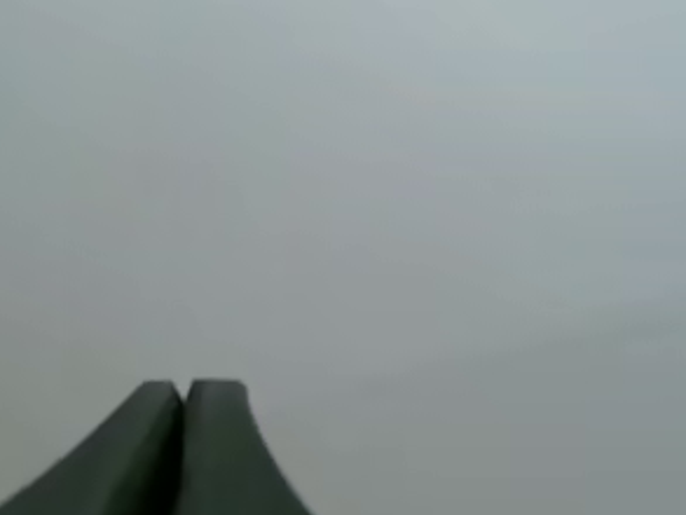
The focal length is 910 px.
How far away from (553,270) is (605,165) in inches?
2.41

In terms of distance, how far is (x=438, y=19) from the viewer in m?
0.461

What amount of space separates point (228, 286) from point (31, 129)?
12.3cm

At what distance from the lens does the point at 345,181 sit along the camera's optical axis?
0.458 m

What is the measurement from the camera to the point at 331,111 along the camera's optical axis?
45.5 cm

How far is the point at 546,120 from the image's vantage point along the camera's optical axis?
1.548 feet

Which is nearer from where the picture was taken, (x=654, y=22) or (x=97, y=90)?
(x=97, y=90)

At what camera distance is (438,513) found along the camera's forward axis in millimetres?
478

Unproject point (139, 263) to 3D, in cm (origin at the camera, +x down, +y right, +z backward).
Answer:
(0.3, -10.0, -44.2)

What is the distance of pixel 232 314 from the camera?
45.1cm

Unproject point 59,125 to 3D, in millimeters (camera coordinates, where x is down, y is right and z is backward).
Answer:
(-65, -139, -433)

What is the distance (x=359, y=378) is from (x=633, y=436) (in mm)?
147

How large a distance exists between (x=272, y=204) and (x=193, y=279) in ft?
0.177

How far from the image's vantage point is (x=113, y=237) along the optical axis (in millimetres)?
439

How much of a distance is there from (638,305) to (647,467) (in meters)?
0.084

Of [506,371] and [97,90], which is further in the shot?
[506,371]

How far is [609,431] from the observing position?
1.596 feet

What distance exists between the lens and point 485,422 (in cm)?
47.9

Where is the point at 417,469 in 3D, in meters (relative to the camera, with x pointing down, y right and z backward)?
(0.107, 0.037, -0.475)

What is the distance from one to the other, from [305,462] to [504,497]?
0.105 m

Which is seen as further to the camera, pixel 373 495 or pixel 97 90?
pixel 373 495
